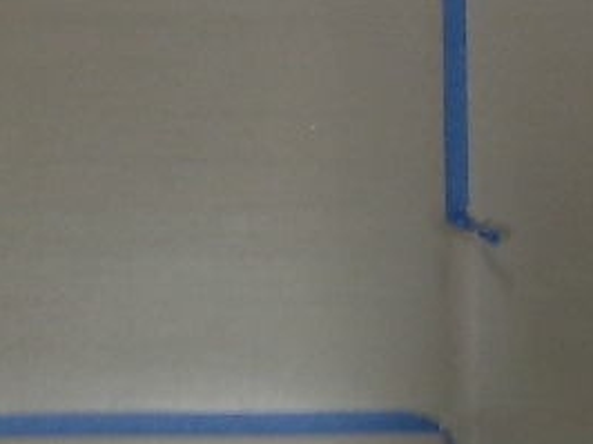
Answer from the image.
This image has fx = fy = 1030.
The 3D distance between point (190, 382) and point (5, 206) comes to 10.6 cm.
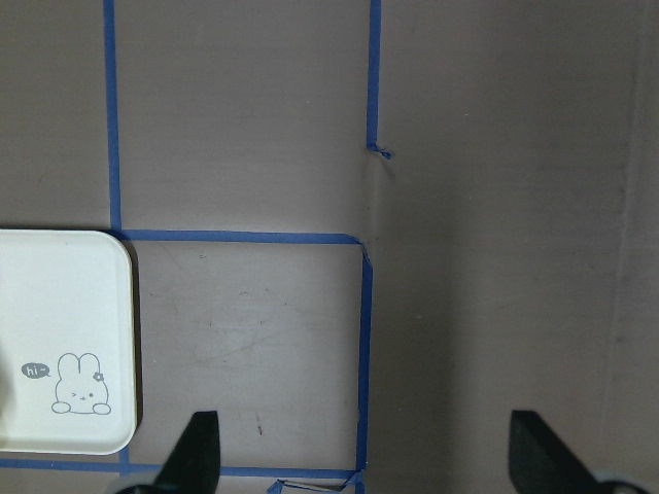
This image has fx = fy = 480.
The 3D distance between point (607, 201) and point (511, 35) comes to 17.7 cm.
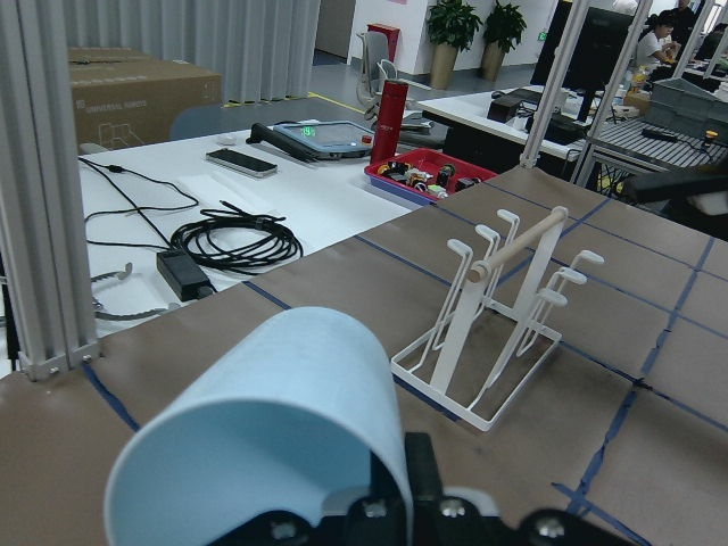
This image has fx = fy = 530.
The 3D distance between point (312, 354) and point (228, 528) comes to 5.5 cm.
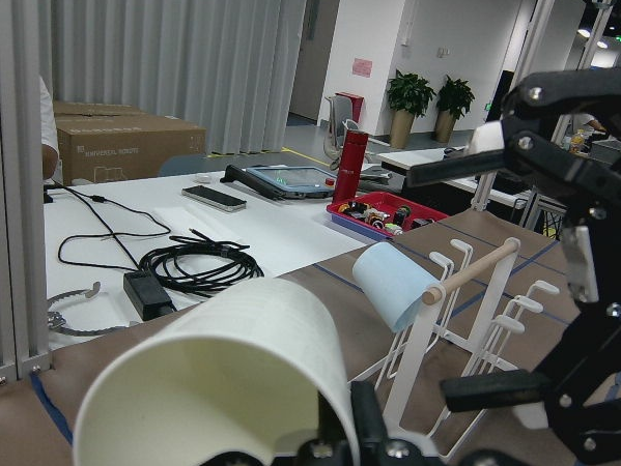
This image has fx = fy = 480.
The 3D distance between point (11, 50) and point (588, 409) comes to 43.4 cm.
